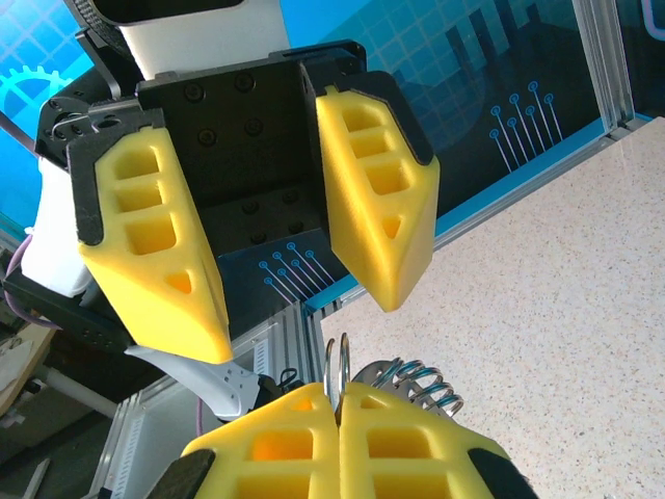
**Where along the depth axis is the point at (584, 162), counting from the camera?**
708 mm

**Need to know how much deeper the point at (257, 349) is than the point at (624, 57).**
204 mm

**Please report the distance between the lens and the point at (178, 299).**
88 mm

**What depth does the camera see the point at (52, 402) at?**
2465 mm

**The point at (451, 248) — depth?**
752 mm

